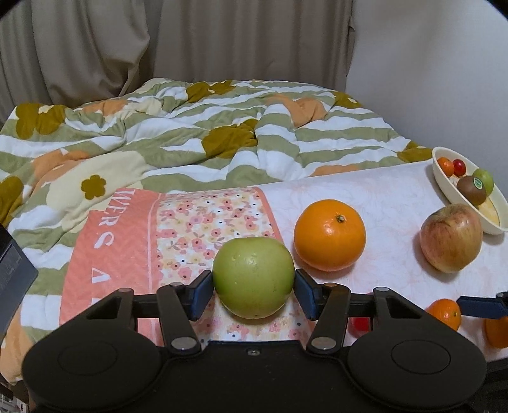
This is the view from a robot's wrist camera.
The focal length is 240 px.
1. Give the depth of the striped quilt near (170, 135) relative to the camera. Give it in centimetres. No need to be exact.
Approximately 63 cm.
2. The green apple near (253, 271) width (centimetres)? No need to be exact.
It's about 5 cm across.
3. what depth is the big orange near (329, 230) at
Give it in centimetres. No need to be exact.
That's 16 cm.
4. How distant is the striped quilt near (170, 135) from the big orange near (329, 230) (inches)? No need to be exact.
Best guess: 24 in.
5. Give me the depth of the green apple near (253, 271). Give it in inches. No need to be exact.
5 in or so.
